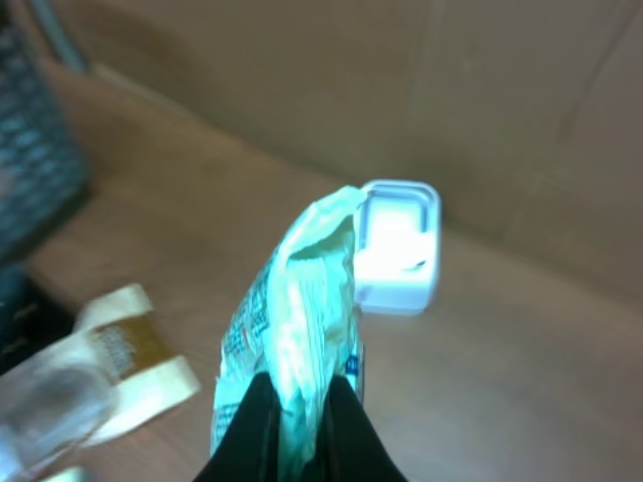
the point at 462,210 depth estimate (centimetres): 51.2
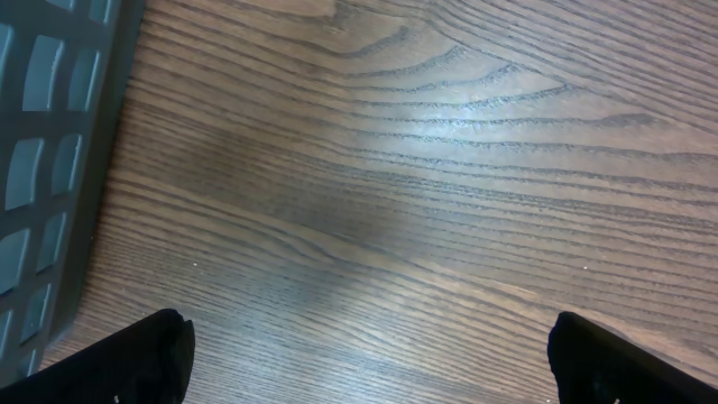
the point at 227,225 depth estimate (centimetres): 21.3
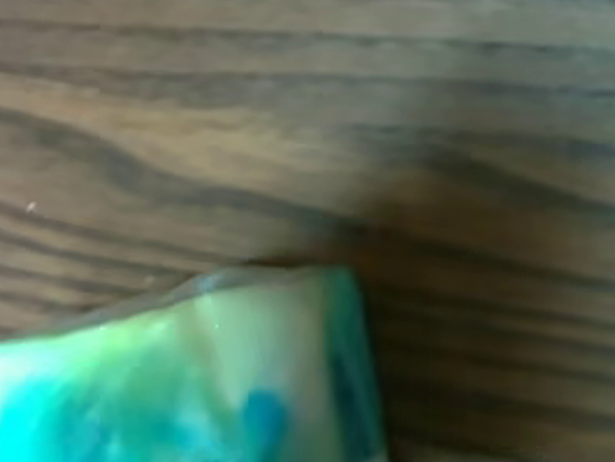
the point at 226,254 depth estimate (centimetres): 12.7
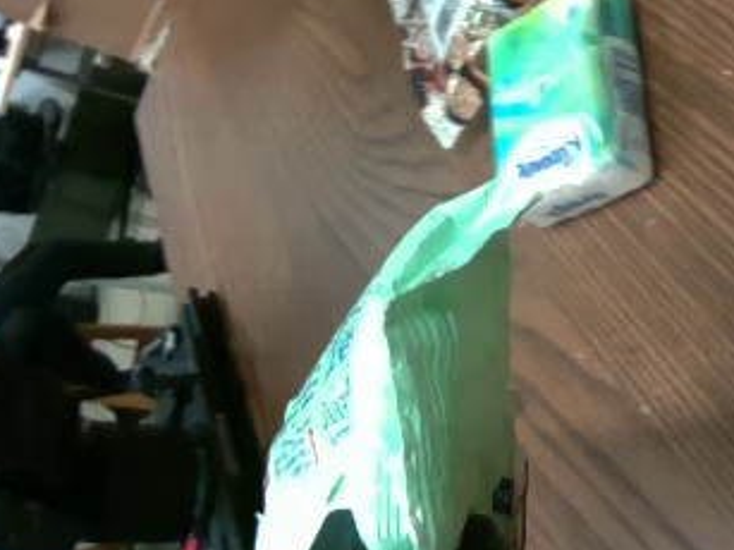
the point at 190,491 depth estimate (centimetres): 43.0
